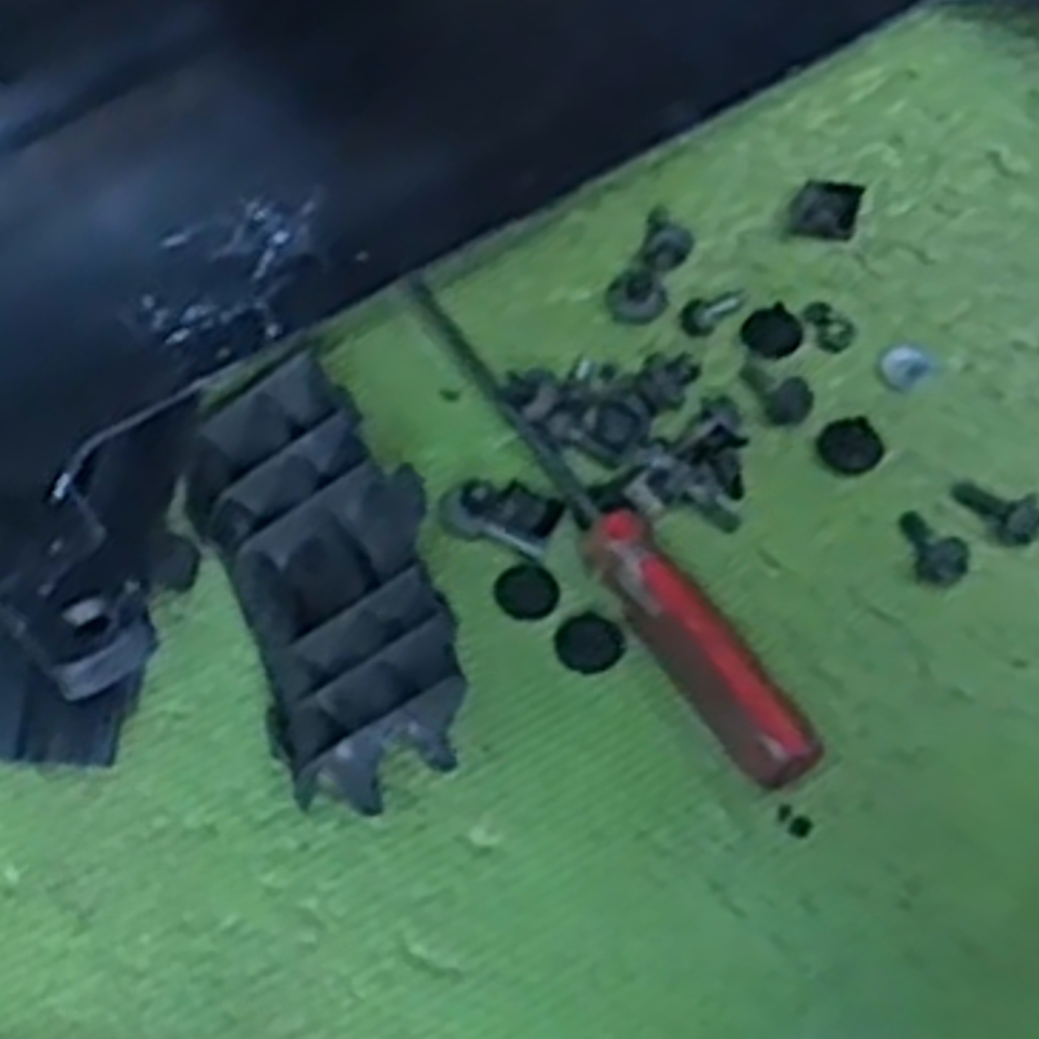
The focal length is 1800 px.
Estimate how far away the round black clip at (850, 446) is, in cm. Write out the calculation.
Edges: (814, 447), (887, 447)
Physical size across the line of sight: about 2.3 cm
Size in the image = 887 - 814 = 73 px
Depth = focal length * physical size / size in the image = 1800 * 2.3 / 73 = 56.7 cm
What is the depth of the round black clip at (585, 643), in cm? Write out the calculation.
Edges: (553, 644), (626, 644)
Physical size across the line of sight: about 2.2 cm
Size in the image = 626 - 553 = 73 px
Depth = focal length * physical size / size in the image = 1800 * 2.2 / 73 = 54.2 cm
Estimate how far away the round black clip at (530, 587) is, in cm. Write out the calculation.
Edges: (492, 590), (560, 590)
Physical size across the line of sight: about 2.1 cm
Size in the image = 560 - 492 = 68 px
Depth = focal length * physical size / size in the image = 1800 * 2.1 / 68 = 55.6 cm
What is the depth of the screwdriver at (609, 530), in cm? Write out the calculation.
Edges: (411, 278), (801, 780)
Physical size across the line of sight: about 19.5 cm
Size in the image = sqrt((801 - 411)^2 + (780 - 278)^2) = 636 px
Depth = focal length * physical size / size in the image = 1800 * 19.5 / 636 = 55.2 cm
